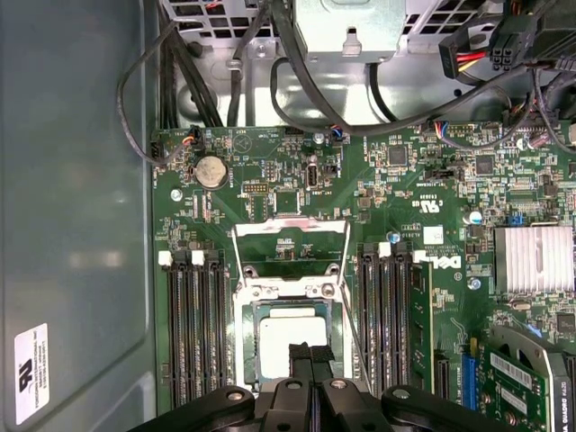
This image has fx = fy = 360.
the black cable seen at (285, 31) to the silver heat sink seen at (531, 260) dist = 20.3 centimetres
